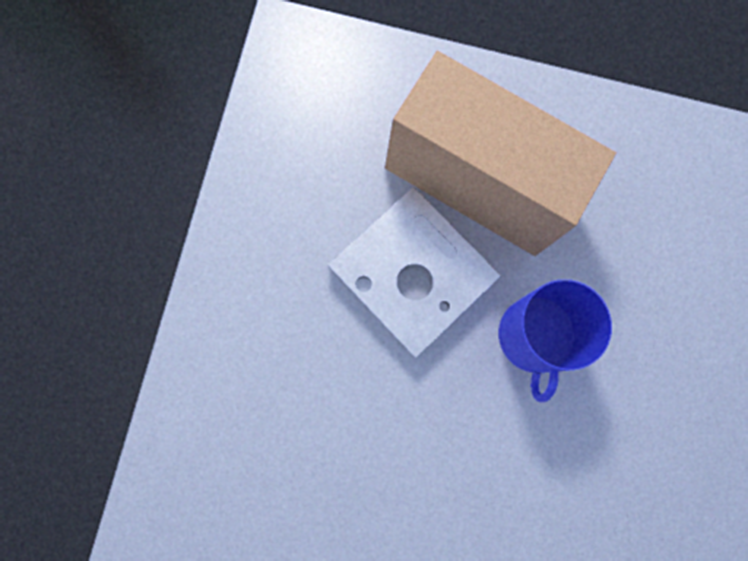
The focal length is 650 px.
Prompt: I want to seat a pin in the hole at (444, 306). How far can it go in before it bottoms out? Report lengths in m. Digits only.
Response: 0.017

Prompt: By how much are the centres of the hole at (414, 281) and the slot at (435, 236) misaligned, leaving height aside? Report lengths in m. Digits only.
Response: 0.061

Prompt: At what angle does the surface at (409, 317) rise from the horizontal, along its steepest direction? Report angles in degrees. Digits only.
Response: 0

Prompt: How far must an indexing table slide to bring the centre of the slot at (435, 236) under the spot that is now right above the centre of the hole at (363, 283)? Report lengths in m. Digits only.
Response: 0.103

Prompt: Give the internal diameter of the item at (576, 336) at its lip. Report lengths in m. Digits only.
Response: 0.093

